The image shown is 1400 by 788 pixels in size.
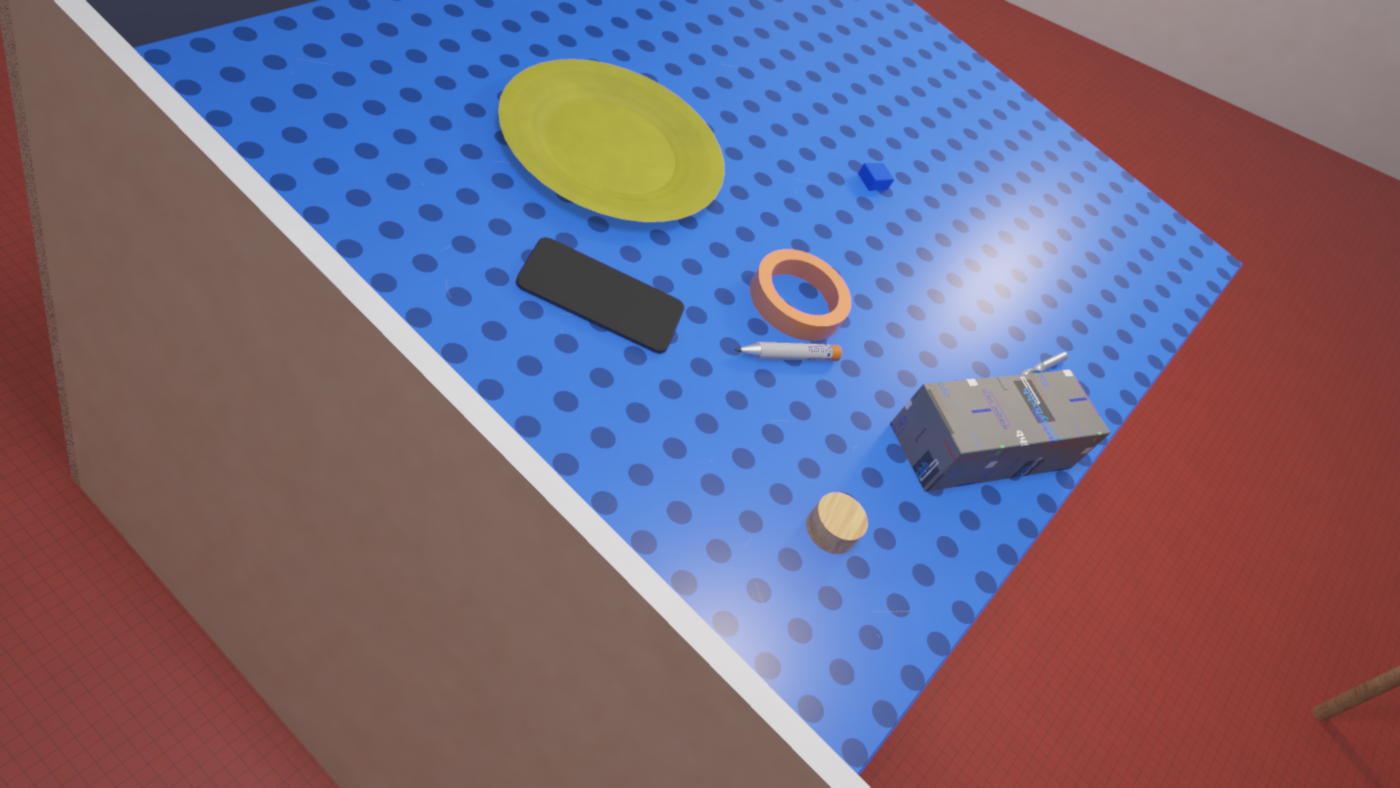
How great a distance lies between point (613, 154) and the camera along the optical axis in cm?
114.6

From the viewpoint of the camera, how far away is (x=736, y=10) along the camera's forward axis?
1420mm

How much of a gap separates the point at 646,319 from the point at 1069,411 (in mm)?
426

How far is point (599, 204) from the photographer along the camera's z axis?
1.075m

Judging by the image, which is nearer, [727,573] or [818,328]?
[727,573]

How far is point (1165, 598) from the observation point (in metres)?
2.030

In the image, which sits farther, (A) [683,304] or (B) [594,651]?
(A) [683,304]

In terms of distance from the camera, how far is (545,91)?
3.801 feet

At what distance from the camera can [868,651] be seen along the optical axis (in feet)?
2.908

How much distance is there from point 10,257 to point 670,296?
114.9 centimetres

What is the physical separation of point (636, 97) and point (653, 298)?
30.3cm

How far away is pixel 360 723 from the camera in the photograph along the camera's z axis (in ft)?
3.817

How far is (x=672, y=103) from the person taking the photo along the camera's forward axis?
1.220m

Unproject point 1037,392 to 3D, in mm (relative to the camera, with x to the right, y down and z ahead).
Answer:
(333, -1, 1057)

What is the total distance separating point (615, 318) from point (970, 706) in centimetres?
106.0

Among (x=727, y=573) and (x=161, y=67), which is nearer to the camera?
(x=727, y=573)

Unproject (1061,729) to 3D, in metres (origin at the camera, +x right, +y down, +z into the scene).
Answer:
(0.594, 0.552, 1.762)
